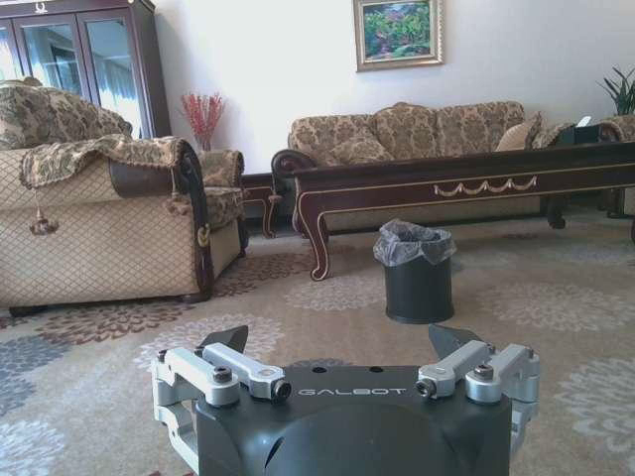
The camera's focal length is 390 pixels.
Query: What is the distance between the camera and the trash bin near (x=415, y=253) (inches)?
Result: I'd estimate 46.3in.
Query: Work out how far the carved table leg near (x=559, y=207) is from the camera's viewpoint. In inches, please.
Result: About 98.0in from the camera.
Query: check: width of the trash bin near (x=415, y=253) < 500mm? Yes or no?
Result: Yes
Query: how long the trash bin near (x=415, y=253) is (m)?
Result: It measures roughly 0.333m.
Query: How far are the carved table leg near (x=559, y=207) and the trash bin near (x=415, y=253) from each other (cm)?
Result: Somewhere around 182.9cm.
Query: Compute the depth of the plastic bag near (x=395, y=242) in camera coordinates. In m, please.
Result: Estimated at 1.222m.
